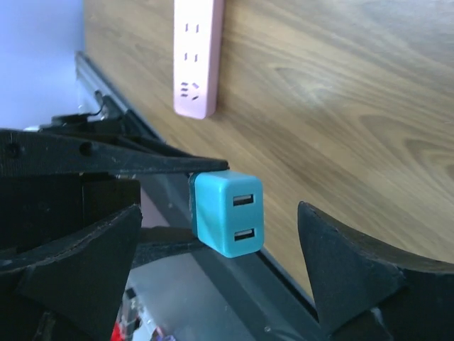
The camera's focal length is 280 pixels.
Question: If you pan a magnifier upward starting at the photo's bottom edge, which of the white power strip at (197,24) or the teal USB plug at (225,197) does it pass over first?
Answer: The teal USB plug

Question: If objects were handed over in order from the top of the image to the bottom, which of the teal USB plug at (225,197) or the white power strip at (197,24) would be handed over last?
Answer: The teal USB plug

